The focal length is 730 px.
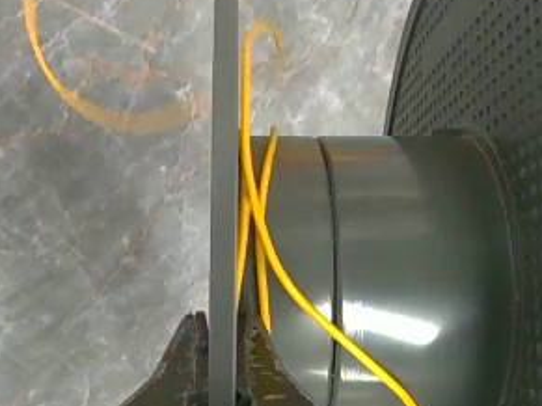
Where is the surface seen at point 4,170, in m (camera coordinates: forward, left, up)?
(0.325, 0.121, 0.015)

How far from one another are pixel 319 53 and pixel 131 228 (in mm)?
138

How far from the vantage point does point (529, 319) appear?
150mm

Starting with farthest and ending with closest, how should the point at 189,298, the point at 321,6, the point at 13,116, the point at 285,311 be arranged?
the point at 321,6, the point at 189,298, the point at 13,116, the point at 285,311

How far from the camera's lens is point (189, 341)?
0.415ft

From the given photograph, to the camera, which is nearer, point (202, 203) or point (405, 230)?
point (405, 230)

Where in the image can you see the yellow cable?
[257,213]

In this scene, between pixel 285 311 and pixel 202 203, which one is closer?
pixel 285 311

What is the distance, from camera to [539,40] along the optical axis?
14.9 cm

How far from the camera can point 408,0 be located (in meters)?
0.418

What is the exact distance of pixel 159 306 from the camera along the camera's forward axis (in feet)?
1.140

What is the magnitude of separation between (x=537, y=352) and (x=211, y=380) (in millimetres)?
79

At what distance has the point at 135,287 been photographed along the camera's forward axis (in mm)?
344

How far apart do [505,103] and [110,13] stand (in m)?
0.237

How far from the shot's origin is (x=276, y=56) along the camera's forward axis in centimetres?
38.3

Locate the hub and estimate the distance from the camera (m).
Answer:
(410,278), 0.162 m

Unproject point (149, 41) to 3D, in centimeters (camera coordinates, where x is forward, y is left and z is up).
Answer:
(35.8, 5.9, 7.8)

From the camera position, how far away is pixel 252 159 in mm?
171

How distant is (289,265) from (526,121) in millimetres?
58
